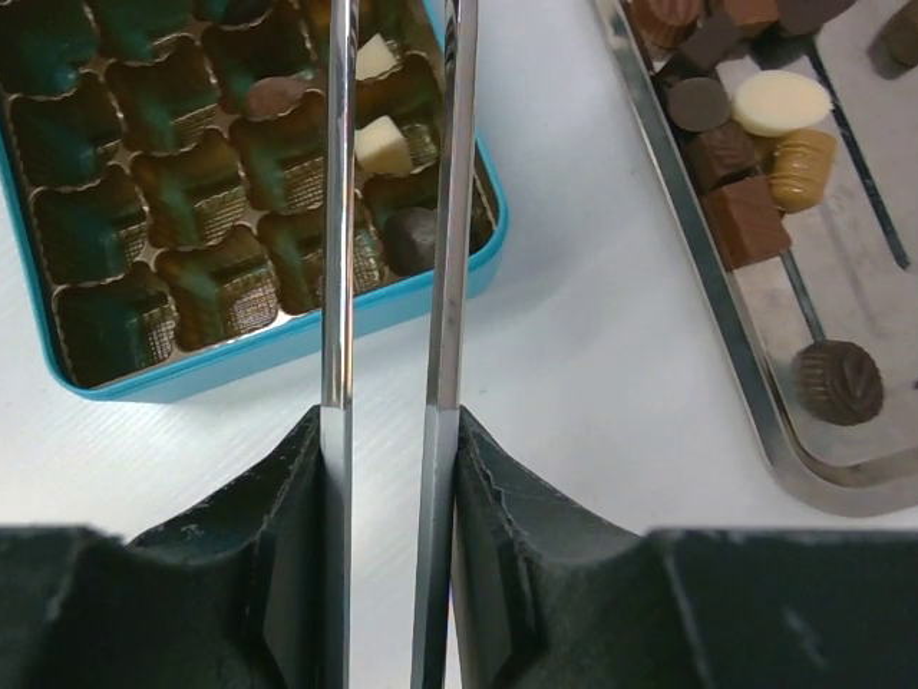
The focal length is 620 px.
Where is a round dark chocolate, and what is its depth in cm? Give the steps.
Location: (839, 386)
Opposite edges: (840, 342), (840, 425)
Size in the image = 425 - 342 = 83 px
Physical size ~ 3.4 cm
Distance from the camera = focal length * physical size / size in the image = 620 * 3.4 / 83 = 25.4 cm
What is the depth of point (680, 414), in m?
0.265
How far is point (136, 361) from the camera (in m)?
0.249
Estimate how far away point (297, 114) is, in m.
0.257
